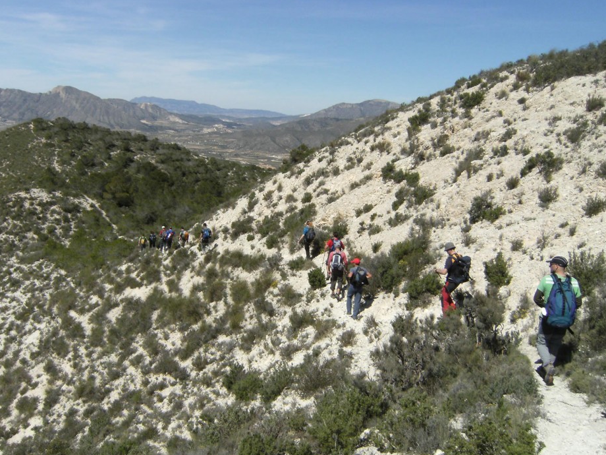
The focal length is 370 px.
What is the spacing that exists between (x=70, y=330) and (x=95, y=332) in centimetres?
182

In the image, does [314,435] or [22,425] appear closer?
[314,435]

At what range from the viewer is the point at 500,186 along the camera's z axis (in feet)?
39.5

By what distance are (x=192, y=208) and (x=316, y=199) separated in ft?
75.3

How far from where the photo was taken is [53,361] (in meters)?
14.8

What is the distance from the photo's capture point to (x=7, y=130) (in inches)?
1818

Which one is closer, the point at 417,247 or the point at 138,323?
the point at 417,247

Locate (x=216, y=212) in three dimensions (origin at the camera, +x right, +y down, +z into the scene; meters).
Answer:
(-5.43, -0.92, 23.36)

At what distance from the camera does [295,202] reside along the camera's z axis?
18495mm

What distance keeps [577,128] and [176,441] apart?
1464 cm

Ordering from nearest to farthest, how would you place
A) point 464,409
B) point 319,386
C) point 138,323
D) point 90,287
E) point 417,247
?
point 464,409 < point 319,386 < point 417,247 < point 138,323 < point 90,287

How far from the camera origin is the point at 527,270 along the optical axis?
885 cm

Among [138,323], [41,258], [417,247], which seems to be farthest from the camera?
[41,258]

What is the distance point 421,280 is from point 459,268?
1967mm

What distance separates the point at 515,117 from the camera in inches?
581

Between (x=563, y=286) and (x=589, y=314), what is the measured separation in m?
1.71

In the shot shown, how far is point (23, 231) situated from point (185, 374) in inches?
1008

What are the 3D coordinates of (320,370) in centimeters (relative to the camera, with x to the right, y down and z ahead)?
(40, 323, 838)

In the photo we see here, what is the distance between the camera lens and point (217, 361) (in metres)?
11.0

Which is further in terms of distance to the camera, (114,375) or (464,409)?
(114,375)

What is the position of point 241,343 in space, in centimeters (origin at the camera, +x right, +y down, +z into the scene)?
(-186, 352, 1121)

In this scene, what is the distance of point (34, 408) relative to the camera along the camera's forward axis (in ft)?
41.3

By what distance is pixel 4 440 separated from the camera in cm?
1178
